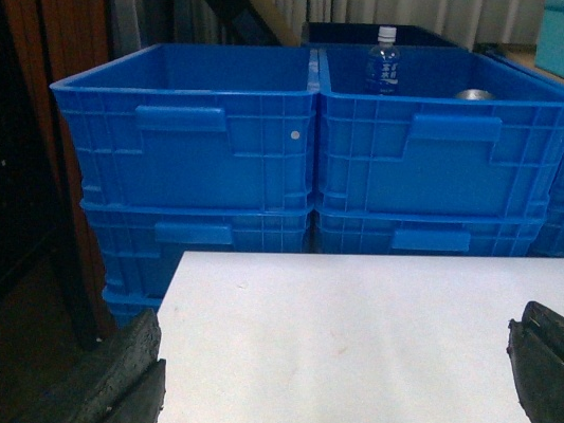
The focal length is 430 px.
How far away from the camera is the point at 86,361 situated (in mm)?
82

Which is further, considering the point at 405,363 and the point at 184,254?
the point at 184,254

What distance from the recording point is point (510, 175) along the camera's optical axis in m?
0.53

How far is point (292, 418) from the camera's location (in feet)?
1.17

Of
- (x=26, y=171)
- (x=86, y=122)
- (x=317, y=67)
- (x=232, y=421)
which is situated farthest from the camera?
(x=26, y=171)

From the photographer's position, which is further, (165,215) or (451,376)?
(165,215)

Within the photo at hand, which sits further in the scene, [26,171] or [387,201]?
[26,171]

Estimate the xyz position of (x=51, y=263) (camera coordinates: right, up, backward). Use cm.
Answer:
(-50.0, -11.5, -94.8)

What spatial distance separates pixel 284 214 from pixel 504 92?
0.43 meters

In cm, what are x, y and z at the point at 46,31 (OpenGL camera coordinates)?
(-45.0, 34.5, -85.2)

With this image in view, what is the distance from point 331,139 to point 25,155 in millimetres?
662

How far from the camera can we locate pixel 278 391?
38.3 cm

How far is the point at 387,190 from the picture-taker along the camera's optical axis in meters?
0.55

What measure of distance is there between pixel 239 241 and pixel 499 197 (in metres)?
0.35

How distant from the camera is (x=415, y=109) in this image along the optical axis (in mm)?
493

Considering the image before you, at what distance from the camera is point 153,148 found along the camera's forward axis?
532 mm

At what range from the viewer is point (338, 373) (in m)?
0.40

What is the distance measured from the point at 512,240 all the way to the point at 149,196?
19.45 inches

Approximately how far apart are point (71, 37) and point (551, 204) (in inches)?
35.39

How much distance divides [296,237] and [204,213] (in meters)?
0.13

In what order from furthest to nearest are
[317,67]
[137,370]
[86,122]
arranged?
[317,67] → [86,122] → [137,370]

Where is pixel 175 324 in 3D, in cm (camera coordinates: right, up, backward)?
(-11.5, -12.2, -46.3)

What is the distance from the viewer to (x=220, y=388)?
386 millimetres
